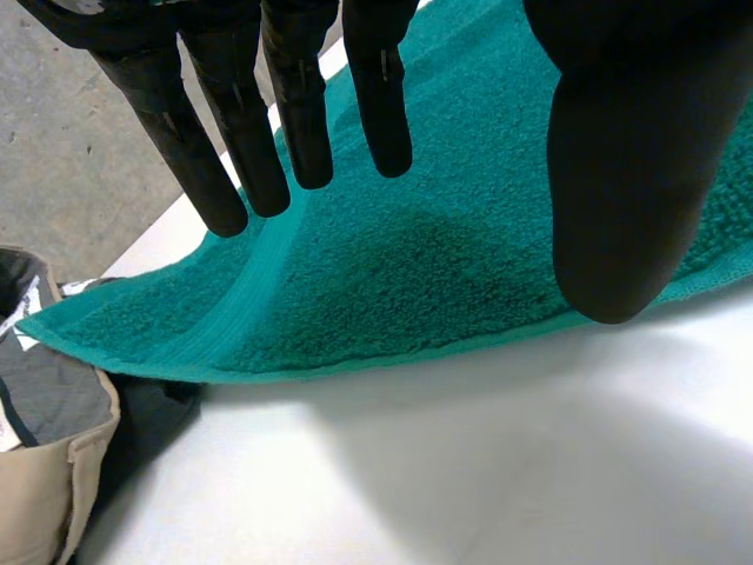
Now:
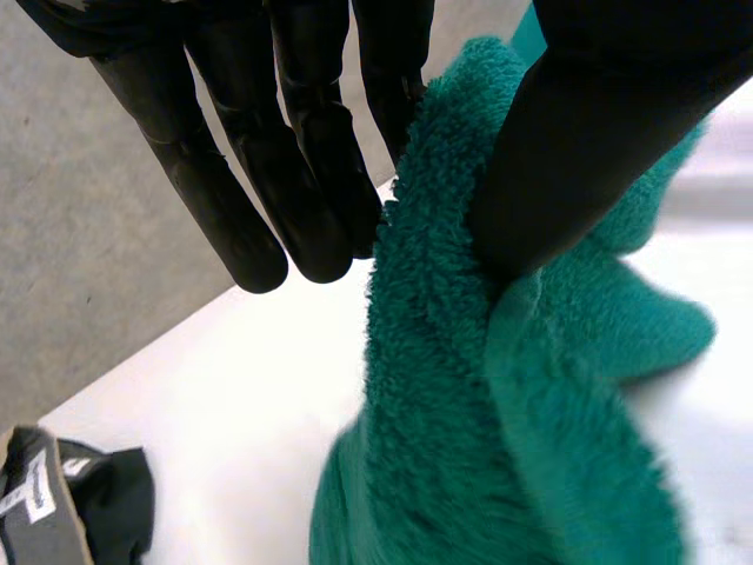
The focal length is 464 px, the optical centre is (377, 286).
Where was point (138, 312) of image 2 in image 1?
[153, 160]
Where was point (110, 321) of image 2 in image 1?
[122, 175]
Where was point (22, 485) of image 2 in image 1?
[13, 316]
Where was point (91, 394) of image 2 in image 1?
[123, 262]
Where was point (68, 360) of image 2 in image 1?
[88, 228]
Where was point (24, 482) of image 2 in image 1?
[14, 312]
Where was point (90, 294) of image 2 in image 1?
[87, 142]
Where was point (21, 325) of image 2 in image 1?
[18, 189]
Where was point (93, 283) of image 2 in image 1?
[87, 126]
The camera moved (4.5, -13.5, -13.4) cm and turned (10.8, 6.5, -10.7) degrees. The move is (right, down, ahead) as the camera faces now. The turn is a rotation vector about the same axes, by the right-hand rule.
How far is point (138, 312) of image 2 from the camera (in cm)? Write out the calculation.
In image 1: (153, 160)
Lens distortion: small
With the camera's turn undone = (153, 160) rotated by (-10.8, -6.5, 10.7) degrees = (116, 201)
Shift in y = 201 - 312 = -111 px
Pixels from centre = 201 - 286 = -85 px
Depth = (focal length × move down - pixels from centre × move ahead) / shift = (464 × (-13.5) - (-85) × (-13.4)) / (-111) = (-6264 - 1139) / (-111) = -7403 / (-111) = 66.7 cm
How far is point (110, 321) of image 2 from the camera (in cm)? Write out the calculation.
In image 1: (122, 175)
Lens distortion: small
With the camera's turn undone = (122, 175) rotated by (-10.8, -6.5, 10.7) degrees = (79, 208)
Shift in y = 208 - 321 = -113 px
Pixels from centre = 208 - 286 = -78 px
Depth = (focal length × move down - pixels from centre × move ahead) / shift = (464 × (-13.5) - (-78) × (-13.4)) / (-113) = (-6264 - 1045.2) / (-113) = -7309.2 / (-113) = 64.7 cm
